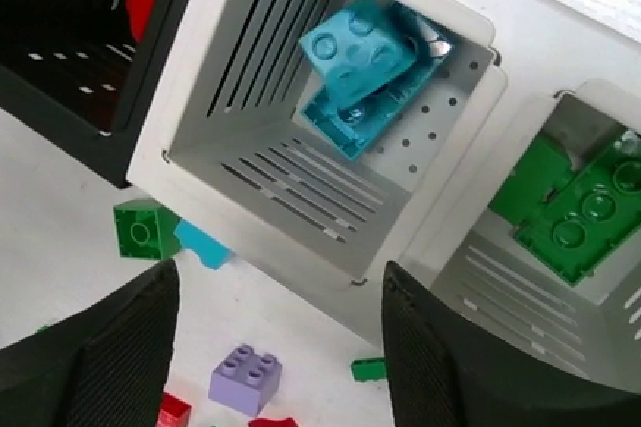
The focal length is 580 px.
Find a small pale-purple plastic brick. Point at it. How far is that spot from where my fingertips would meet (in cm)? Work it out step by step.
Where the fingertips would meet: at (278, 273), depth ≈ 14.9 cm
Small pale-purple plastic brick: at (245, 380), depth ≈ 33.1 cm
Ahead = object depth - fingertip depth = 33.1 - 14.9 = 18.2 cm
Right of the fingertips ≈ -2.6 cm
Down from the fingertips ≈ 8.2 cm
Distance = sqrt(ahead^2 + right^2 + down^2) = sqrt(18.2^2 + (-2.6)^2 + 8.2^2) = 20.1 cm
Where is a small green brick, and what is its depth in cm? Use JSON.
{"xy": [147, 223], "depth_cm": 33.8}
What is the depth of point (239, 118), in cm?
22.3
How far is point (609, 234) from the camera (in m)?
0.235
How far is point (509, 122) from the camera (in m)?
0.144
